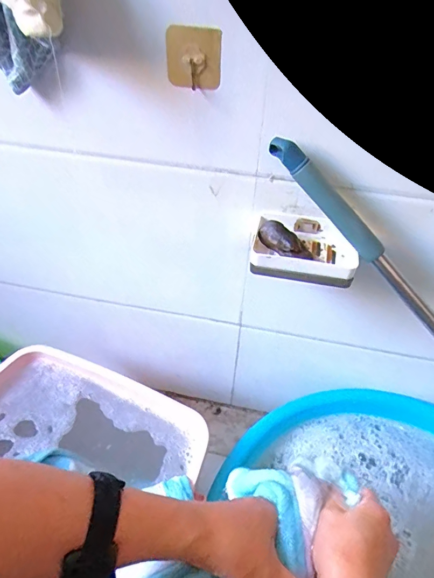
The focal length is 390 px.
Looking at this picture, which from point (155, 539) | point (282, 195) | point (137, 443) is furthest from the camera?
point (137, 443)

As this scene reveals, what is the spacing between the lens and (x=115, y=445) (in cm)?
65.5

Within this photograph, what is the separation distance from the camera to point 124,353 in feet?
2.85

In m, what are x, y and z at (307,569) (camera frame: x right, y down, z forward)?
(0.077, 0.240, 0.331)

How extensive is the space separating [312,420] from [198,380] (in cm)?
26.8

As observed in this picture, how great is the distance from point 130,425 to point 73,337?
30.5 centimetres

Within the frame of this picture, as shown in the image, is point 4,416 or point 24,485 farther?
point 4,416

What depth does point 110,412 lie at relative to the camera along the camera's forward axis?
684 mm

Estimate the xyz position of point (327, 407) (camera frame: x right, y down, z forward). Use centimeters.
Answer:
(21.2, 22.8, 74.2)

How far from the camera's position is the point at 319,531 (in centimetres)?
34.3

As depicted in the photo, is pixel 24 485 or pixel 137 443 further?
pixel 137 443

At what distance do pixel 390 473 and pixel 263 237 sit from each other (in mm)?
491

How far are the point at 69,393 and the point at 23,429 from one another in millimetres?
90

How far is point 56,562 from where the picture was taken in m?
0.25

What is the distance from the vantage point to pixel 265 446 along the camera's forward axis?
70.0 centimetres

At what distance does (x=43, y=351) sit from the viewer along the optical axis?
0.74 metres

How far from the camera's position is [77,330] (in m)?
0.85

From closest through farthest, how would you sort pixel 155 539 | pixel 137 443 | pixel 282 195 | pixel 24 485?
pixel 24 485 < pixel 155 539 < pixel 282 195 < pixel 137 443

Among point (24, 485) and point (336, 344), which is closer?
point (24, 485)

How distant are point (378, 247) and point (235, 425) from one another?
22.58 inches

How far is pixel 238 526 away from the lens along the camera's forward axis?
12.73 inches

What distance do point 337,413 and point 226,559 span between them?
494 millimetres

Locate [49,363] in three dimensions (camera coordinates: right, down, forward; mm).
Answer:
(-320, 143, 740)
